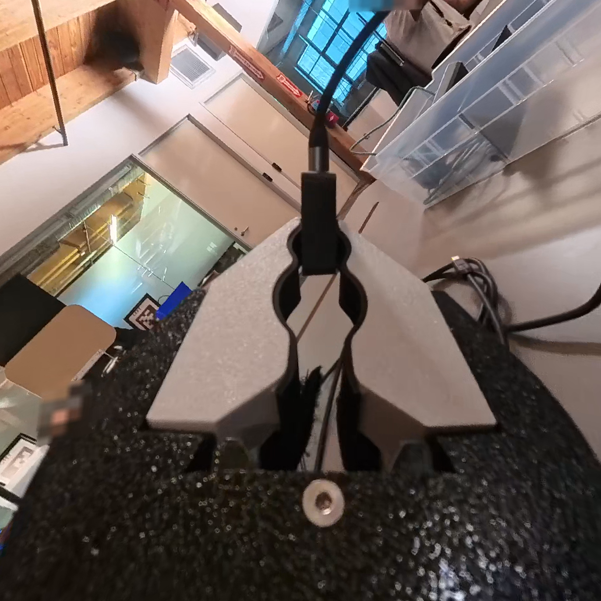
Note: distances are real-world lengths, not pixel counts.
Between pixel (x=189, y=127) and pixel (x=195, y=279), the distance is 201 centimetres.
Pixel (x=7, y=330) sits 138 centimetres from the camera.
The z-distance from the camera to pixel (x=195, y=279) is 408 centimetres.
The photo places pixel (x=585, y=49) at a depth of 23 centimetres.
